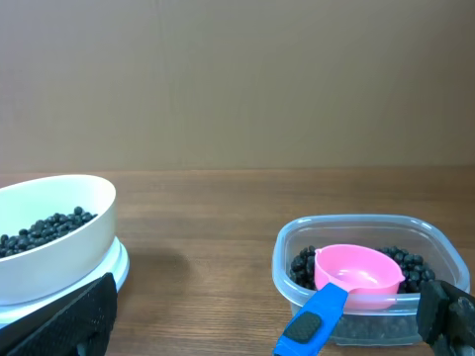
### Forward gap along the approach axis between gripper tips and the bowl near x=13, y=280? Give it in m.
0.129

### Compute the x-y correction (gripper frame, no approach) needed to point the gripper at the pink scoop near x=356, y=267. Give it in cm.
right 7.9, down 13.4

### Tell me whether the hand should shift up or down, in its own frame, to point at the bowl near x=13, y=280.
down

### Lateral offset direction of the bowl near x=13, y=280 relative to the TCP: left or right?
left

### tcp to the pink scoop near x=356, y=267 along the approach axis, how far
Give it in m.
0.172

